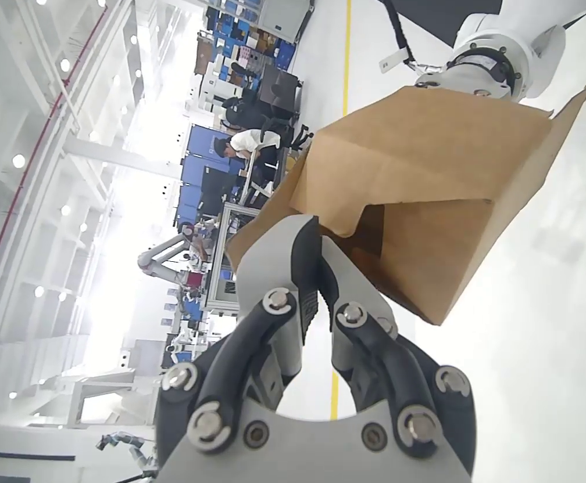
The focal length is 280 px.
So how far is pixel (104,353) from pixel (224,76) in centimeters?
758
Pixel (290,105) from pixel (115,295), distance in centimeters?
689
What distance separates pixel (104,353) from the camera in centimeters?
761
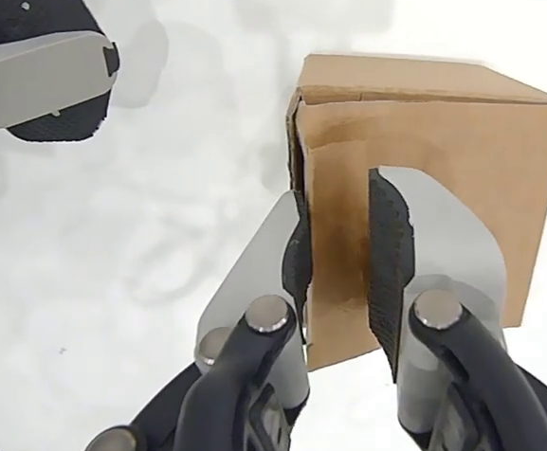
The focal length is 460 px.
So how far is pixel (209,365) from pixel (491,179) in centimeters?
9
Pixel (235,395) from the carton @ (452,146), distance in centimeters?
8
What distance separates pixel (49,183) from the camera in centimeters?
26
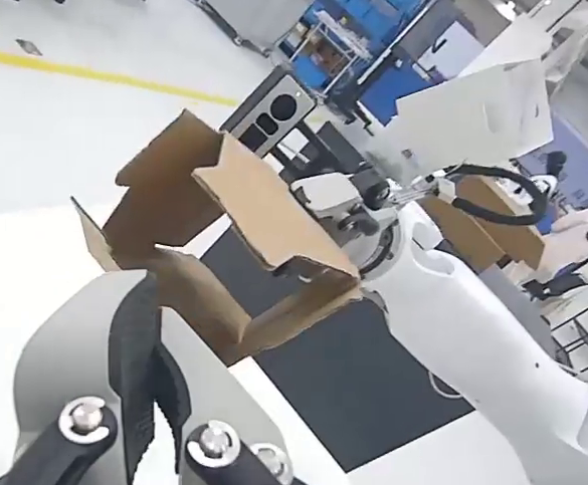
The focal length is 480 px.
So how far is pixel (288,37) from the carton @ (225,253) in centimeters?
674
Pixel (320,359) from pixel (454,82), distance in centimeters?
71
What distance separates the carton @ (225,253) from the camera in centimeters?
138
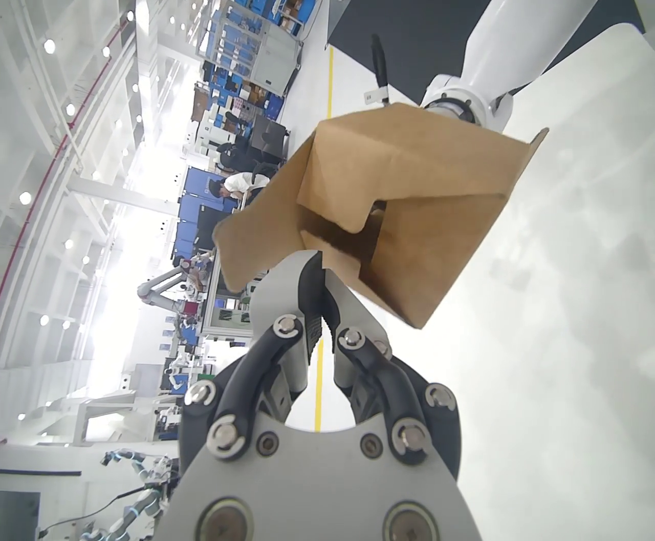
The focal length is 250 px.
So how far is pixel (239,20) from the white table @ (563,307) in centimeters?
725
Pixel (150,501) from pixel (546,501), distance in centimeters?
401
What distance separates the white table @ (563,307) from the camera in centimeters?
34
